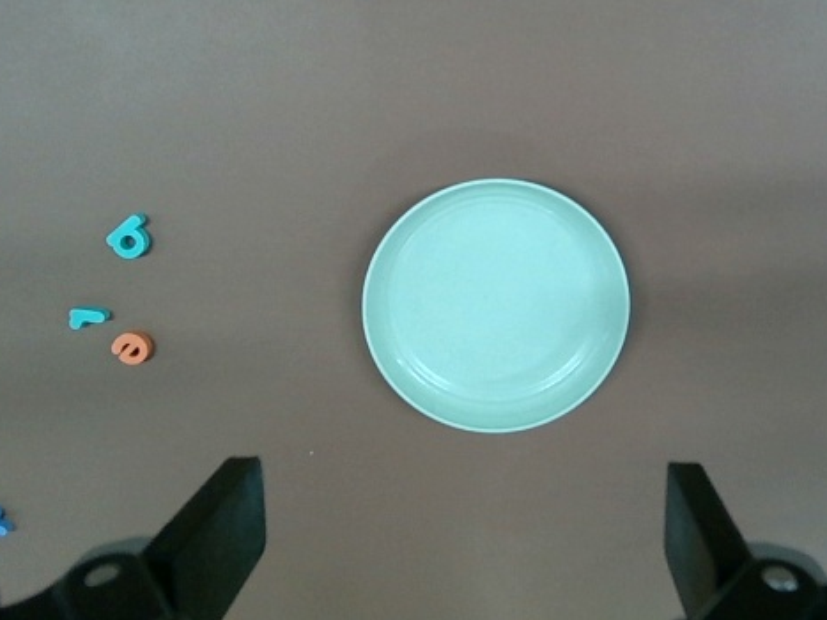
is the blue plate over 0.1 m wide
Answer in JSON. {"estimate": true}
